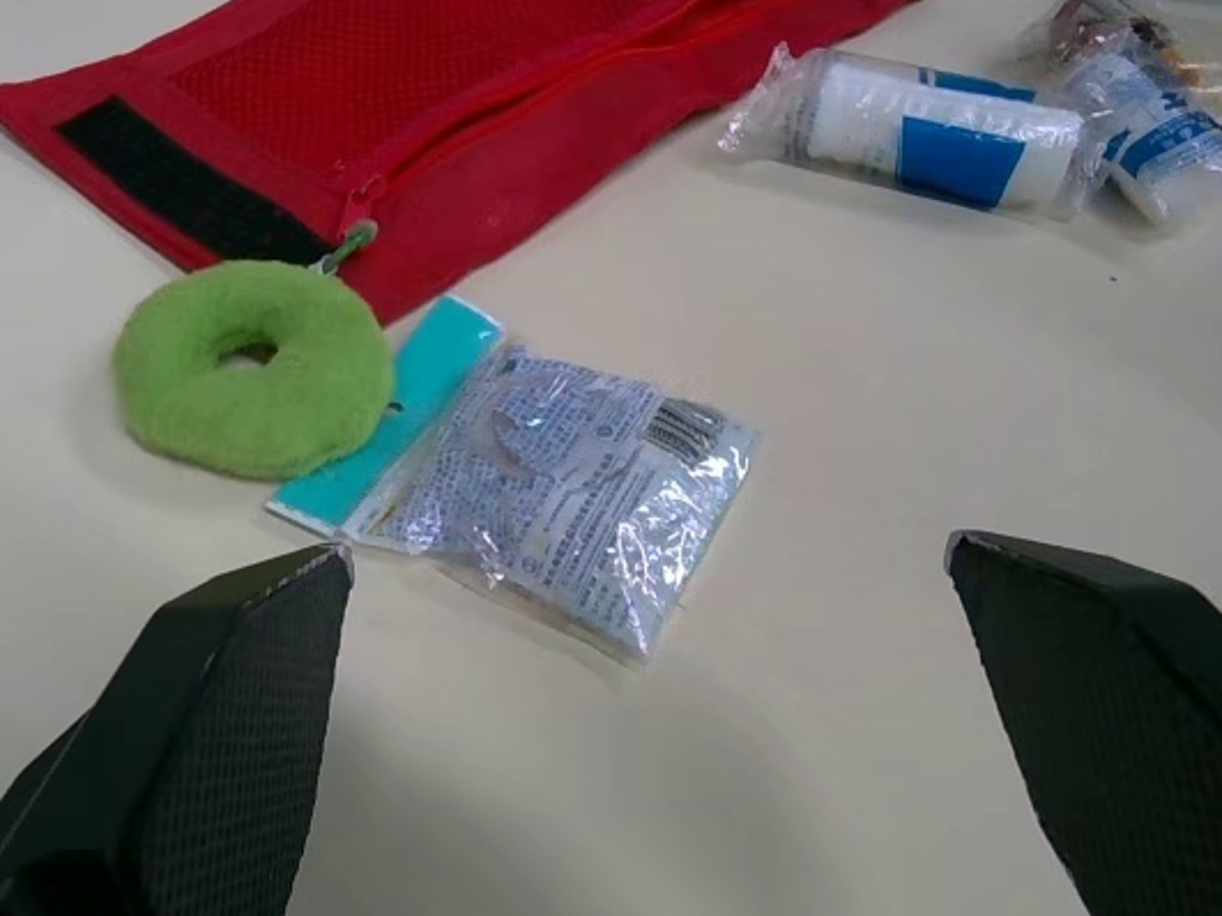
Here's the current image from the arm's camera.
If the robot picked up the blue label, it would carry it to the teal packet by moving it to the left in the frame.
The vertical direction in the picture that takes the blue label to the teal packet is down.
